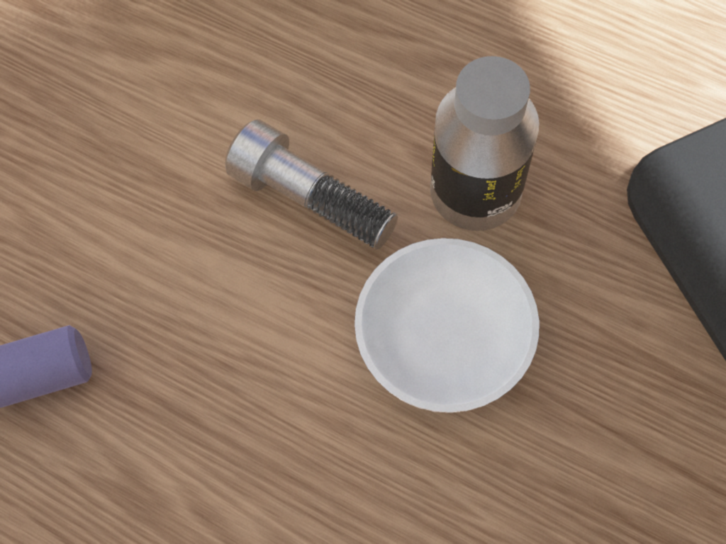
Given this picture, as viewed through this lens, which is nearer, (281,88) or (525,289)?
(525,289)

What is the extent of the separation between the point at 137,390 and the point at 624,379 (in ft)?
0.723

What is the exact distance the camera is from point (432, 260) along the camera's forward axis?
0.484 metres

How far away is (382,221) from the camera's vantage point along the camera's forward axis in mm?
482

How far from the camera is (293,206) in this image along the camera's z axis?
0.510 meters

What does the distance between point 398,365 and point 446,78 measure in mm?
156

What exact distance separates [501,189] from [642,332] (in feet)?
0.309

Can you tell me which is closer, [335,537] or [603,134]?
[335,537]

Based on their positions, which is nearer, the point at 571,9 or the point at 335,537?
the point at 335,537

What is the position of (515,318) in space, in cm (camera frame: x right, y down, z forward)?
(6.9, 2.1, 47.4)

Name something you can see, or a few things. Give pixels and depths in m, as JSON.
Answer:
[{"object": "bottle", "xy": [483, 144], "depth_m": 0.437}]

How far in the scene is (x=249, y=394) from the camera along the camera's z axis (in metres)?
0.475

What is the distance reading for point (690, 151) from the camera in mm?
505

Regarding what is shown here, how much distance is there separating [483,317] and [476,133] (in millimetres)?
92

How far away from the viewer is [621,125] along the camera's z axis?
523 mm

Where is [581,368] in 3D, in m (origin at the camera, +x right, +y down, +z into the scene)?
(0.099, 0.044, 0.476)

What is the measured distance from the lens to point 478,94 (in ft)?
1.397

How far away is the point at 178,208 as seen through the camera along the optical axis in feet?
1.677
